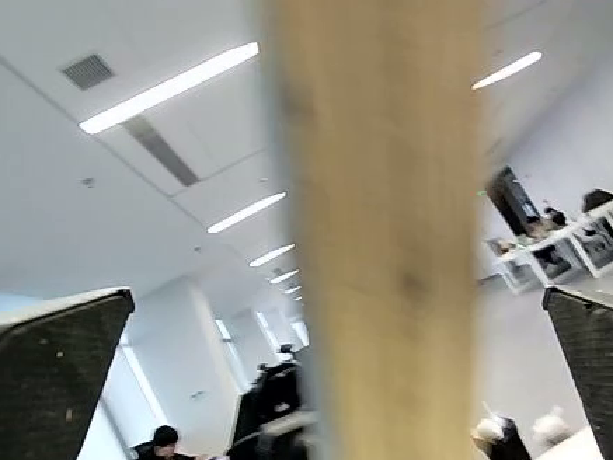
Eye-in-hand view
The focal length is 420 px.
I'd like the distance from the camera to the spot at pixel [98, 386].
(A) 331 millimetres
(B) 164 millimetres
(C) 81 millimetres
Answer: (C) 81 millimetres
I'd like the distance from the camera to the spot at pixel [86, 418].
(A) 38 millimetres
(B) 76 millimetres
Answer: (B) 76 millimetres
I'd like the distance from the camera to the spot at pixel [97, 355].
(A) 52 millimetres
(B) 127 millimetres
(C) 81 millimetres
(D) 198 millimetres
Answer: (C) 81 millimetres
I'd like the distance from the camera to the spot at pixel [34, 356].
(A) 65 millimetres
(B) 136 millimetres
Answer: (A) 65 millimetres
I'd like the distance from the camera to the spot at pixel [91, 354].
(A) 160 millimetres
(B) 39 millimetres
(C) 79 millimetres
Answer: (C) 79 millimetres
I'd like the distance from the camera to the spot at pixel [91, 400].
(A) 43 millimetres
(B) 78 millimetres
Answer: (B) 78 millimetres
